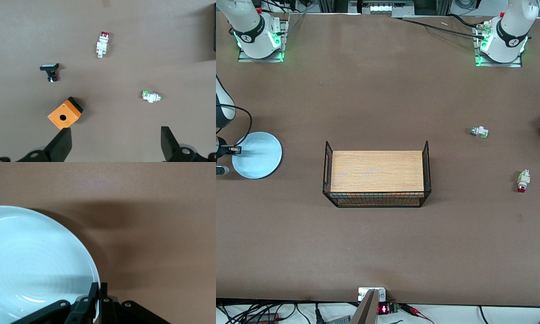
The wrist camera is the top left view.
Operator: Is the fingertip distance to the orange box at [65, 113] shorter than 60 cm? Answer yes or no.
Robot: Yes.
